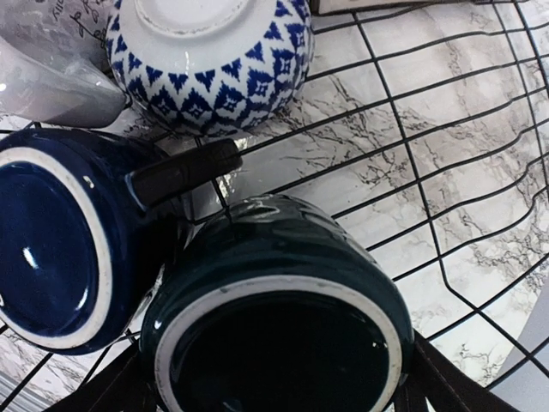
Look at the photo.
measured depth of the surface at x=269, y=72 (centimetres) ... 11.8
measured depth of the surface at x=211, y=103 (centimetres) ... 12.0
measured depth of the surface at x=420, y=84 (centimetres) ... 17.9
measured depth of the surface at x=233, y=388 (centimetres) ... 7.1
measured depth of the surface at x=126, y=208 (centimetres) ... 8.3
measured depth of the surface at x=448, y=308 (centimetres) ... 20.8
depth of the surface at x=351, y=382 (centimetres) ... 7.1
